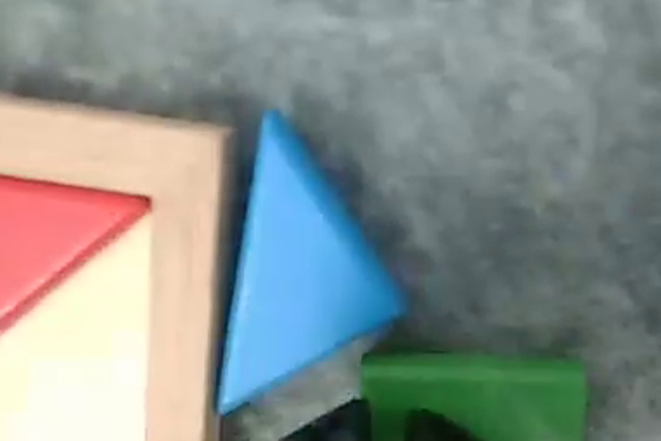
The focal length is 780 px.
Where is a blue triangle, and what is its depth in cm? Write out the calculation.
Location: (315, 289)
Endpoints: (240, 261), (399, 288)
Size in the image = √((399 - 240)² + (288 - 261)²) = 161 px
True size ≈ 2.3 cm
Distance from the camera = focal length · true size / size in the image = 780 · 2.3 / 161 = 11.1 cm
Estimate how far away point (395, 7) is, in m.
0.110
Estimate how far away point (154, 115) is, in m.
0.115
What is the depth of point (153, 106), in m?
0.115
